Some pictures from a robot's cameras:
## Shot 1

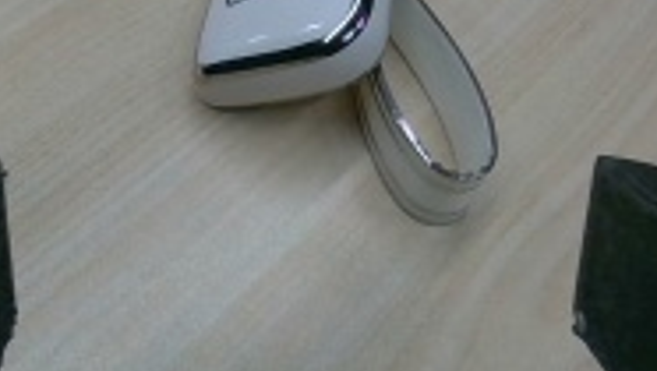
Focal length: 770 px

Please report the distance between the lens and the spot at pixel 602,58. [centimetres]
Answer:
19.7 cm or so.
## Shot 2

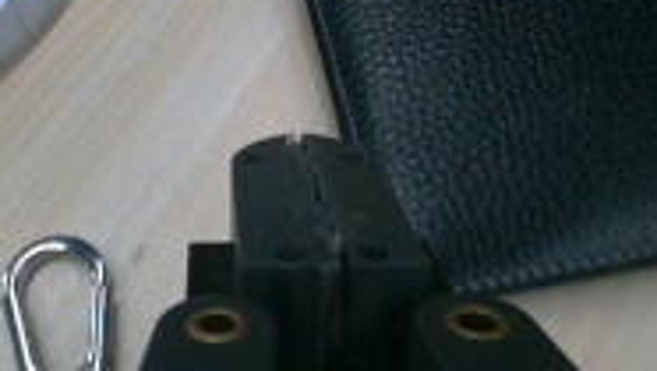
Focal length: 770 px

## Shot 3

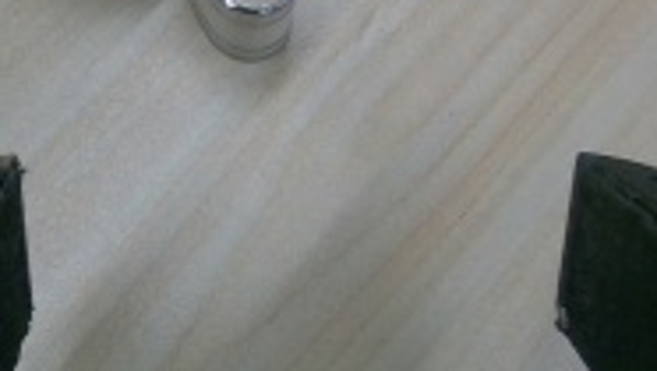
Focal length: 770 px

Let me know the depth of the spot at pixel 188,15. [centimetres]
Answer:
Around 14.2 cm.
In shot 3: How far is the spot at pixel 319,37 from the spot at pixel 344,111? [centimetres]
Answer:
It comes to 1.6 cm.
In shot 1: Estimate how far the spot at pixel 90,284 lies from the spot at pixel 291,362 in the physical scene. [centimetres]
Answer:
I'd say 3.9 cm.
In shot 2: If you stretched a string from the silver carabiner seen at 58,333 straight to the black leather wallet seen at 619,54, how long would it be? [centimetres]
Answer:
Close to 13.0 cm.
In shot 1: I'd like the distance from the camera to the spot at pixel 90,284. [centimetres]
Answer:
Somewhere near 13.8 cm.
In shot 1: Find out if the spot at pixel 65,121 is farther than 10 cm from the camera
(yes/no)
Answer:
yes
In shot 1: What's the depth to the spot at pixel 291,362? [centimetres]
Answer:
Its depth is about 13.8 cm.
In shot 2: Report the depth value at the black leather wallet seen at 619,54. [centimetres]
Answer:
16.8 cm or so.
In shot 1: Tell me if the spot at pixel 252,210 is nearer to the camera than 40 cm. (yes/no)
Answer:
yes
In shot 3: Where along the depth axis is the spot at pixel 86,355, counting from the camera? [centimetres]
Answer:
The spot at pixel 86,355 sits about 12.1 cm away.
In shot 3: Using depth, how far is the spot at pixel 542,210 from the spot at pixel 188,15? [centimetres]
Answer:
About 7.3 cm, straight-line.
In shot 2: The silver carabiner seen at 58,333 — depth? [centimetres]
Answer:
15.2 cm or so.
